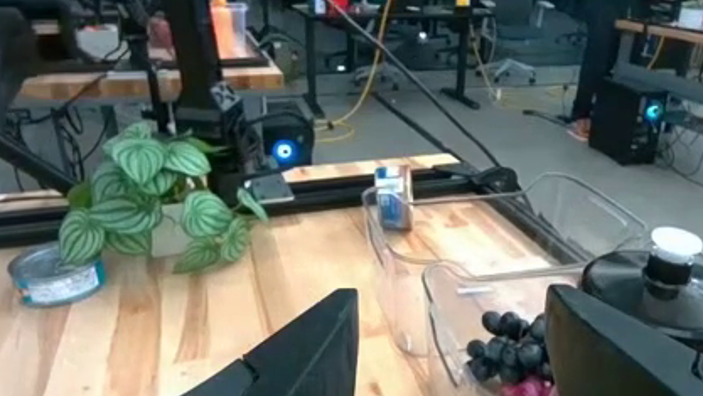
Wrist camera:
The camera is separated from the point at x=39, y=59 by 35.6 cm.
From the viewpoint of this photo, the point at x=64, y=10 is 34.7 cm away.
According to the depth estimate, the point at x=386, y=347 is 51.2 cm from the camera.
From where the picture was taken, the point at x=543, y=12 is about 504.8 cm away.
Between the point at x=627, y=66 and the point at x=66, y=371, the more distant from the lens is the point at x=627, y=66.
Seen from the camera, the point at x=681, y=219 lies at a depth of 253.8 cm.
